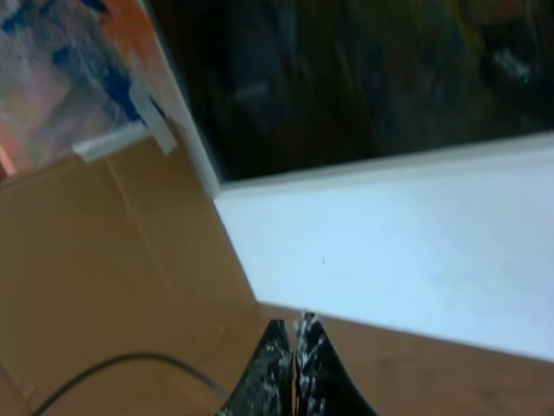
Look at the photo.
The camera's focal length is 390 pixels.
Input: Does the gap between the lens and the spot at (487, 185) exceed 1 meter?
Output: No
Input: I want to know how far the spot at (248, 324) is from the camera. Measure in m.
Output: 1.084 meters
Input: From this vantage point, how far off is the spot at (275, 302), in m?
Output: 1.142 meters
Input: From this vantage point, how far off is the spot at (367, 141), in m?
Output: 0.791 meters
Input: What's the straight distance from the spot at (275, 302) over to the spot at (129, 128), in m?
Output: 0.623 meters
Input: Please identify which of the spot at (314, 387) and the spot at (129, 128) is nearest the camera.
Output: The spot at (314, 387)
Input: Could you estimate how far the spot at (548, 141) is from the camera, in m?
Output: 0.548 meters
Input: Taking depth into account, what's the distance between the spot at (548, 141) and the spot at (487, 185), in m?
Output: 0.101 meters
